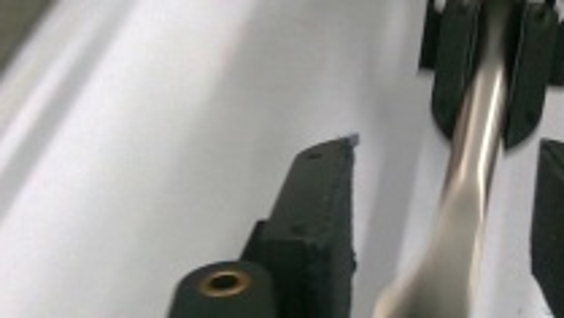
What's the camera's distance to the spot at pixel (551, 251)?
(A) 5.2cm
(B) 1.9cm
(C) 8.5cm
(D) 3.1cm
(C) 8.5cm
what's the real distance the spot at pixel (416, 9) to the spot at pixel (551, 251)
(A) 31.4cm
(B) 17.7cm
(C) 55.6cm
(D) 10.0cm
(B) 17.7cm
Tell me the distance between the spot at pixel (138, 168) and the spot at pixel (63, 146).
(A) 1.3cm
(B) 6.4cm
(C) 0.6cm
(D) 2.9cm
(D) 2.9cm
